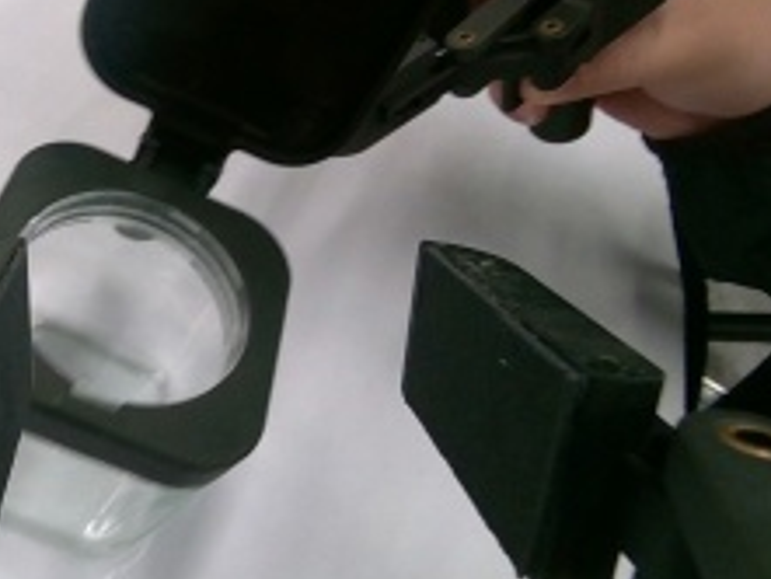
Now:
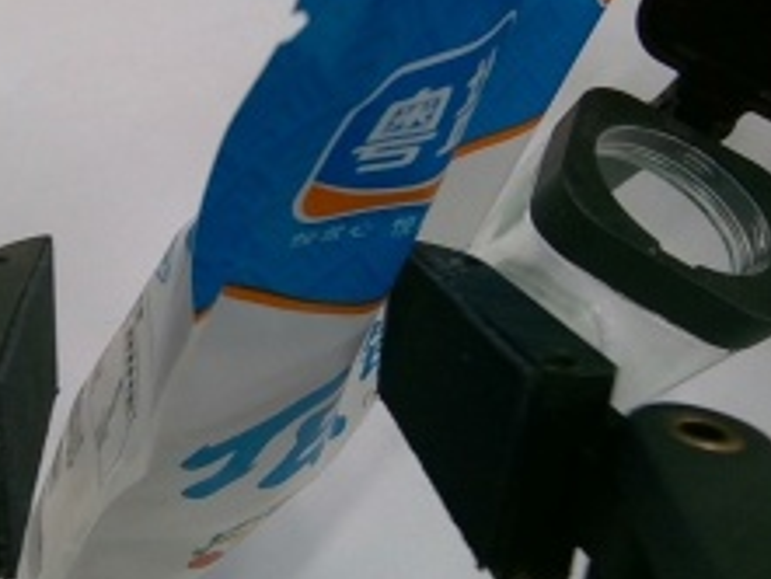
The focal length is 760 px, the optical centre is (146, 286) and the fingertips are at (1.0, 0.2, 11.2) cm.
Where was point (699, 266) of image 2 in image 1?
[128, 403]
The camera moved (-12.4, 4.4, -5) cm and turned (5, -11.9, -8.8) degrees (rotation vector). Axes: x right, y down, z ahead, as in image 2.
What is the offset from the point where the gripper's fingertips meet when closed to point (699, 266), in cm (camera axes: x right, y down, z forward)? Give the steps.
Same point in image 1: (128, 403)
Lens distortion: small
With the camera's turn undone = (128, 403) rotated by (-5, 11.9, 8.8) degrees = (264, 482)
Parallax in x = 264 - 699 = -435 px
Pixels from centre = 264 - 146 = 118 px
Depth = (focal length * move right - pixels from centre * move ahead) / parallax = (760 * (-12.4) - 118 * (-5)) / (-435) = (-9424 - (-590)) / (-435) = -8834 / (-435) = 20.3 cm
Right of the camera = (x - centre x) * depth / focal length = (699 - 146) * 20.3 / 760 = 14.8 cm
Down from the camera = (y - centre y) * depth / focal length = (266 - 286) * 20.3 / 760 = -0.5 cm
Offset = (right, down, depth) - fingertips = (14.8, -0.5, 20.3) - (1.0, 0.2, 11.2) = (13.8, -0.7, 9.1) cm
Would the fingertips close on that exact spot? no
